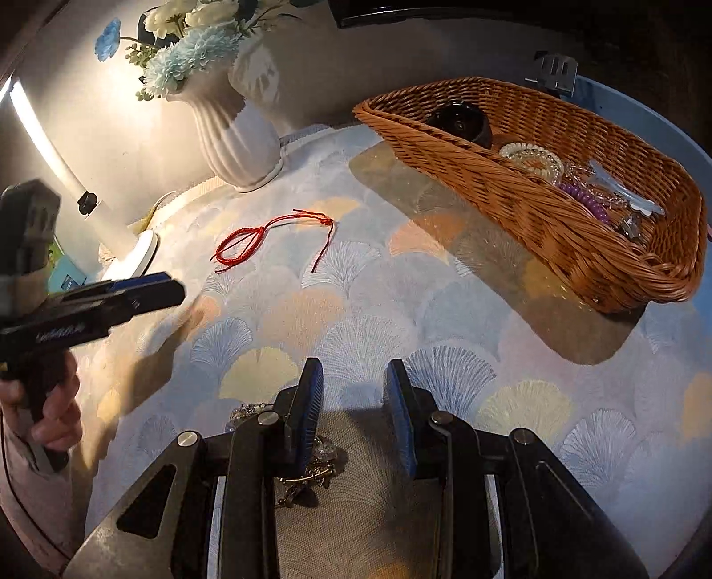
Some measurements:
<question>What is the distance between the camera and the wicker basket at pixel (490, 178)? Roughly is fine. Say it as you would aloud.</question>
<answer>twelve centimetres</answer>
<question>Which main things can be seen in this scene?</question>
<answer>Basket, jewellery, red cord, vase of flowers, lamp, grippers, hand, patterned cloth</answer>
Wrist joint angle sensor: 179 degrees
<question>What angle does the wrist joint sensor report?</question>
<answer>179 degrees</answer>
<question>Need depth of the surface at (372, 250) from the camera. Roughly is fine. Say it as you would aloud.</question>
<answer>nineteen centimetres</answer>
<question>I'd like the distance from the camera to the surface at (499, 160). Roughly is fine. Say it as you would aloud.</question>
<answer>eleven centimetres</answer>
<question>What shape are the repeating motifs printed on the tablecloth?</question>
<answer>Fan or scallop shapes</answer>
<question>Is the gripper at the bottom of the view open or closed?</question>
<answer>Open</answer>
